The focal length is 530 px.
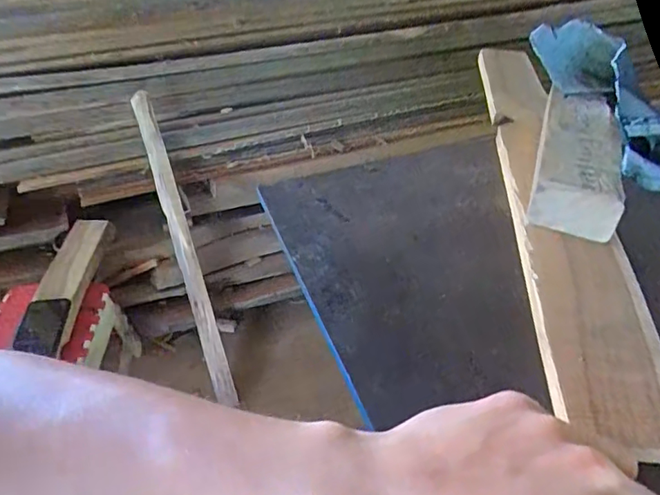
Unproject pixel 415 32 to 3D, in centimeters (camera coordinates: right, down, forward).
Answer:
(20.0, -50.1, 122.9)

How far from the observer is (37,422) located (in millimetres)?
237

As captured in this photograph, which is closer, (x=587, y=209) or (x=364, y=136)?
(x=587, y=209)

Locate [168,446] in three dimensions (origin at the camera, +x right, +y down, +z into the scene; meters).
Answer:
(-0.064, 0.079, 0.209)

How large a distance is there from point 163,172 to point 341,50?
1.659ft

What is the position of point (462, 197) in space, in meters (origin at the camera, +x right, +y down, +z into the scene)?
(0.108, -0.041, 0.432)

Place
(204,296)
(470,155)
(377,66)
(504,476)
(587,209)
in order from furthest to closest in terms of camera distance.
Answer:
1. (377,66)
2. (204,296)
3. (470,155)
4. (587,209)
5. (504,476)

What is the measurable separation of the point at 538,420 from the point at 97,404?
0.625ft

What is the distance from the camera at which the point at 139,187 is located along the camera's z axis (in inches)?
47.50

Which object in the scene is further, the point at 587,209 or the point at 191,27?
the point at 191,27

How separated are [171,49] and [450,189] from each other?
98.8 centimetres

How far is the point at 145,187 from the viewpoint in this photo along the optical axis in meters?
1.209

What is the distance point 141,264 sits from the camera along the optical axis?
120.9 cm

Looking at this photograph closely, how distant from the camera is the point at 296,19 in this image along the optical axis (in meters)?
1.167

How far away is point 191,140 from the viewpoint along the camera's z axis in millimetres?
1253

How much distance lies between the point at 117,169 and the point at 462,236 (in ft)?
3.224

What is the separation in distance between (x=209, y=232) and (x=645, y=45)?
3.337 ft

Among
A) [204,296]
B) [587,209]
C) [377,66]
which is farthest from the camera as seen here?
[377,66]

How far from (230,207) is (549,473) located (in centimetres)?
116.3

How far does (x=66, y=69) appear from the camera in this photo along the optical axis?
4.071 ft

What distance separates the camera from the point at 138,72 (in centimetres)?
116.9

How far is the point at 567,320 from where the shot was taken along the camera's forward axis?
0.327 m

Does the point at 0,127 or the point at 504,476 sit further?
the point at 0,127
